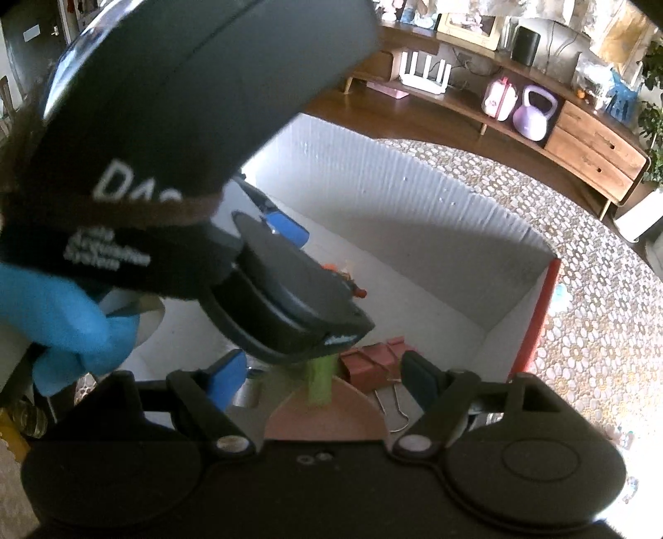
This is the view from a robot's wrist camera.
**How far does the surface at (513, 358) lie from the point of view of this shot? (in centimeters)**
around 12.8 cm

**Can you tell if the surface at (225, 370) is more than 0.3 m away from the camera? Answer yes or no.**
no

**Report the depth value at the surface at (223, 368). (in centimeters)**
around 11.1 cm

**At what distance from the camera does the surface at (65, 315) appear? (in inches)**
around 2.2 in

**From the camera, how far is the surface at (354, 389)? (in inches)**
around 7.3 in

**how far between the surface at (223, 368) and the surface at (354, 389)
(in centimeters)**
around 10.0 cm

